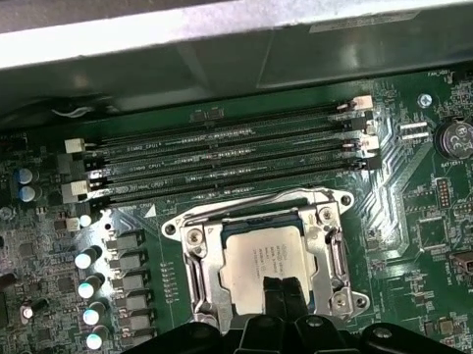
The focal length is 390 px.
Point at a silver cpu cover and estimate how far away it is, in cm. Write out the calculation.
Pixel: (237, 242)
Endpoints: (188, 275), (345, 250)
Apparent span = sqrt((345 - 188)^2 + (275 - 250)^2) = 159 px
Real span: about 8.3 cm
Distance from the camera = focal length * real span / apparent span = 390 * 8.3 / 159 = 20.4 cm
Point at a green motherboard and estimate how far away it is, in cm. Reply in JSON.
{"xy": [432, 209], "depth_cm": 21.2}
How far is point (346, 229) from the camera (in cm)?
20.9
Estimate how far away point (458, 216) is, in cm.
21.3
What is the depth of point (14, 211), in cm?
20.0
